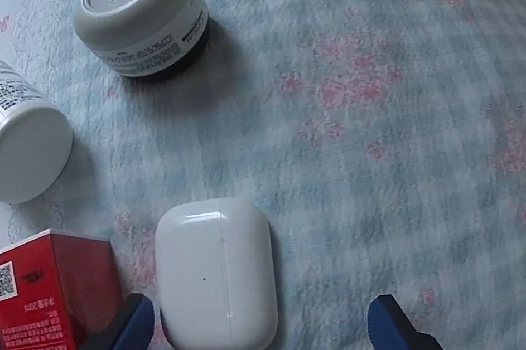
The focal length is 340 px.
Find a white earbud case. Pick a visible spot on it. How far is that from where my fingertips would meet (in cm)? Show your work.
Where the fingertips would meet: at (261, 306), depth ~ 12.9 cm
White earbud case: at (217, 279), depth ~ 11.8 cm
Forward = object depth - fingertip depth = 11.8 - 12.9 = -1.1 cm
Right of the fingertips ~ -1.5 cm
Down from the fingertips ~ -1.3 cm
Straight-line distance = sqrt(forward**2 + right**2 + down**2) = sqrt((-1.1)**2 + (-1.5)**2 + (-1.3)**2) = 2.3 cm
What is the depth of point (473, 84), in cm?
12.8
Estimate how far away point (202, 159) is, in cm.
13.5
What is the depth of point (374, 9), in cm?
13.8
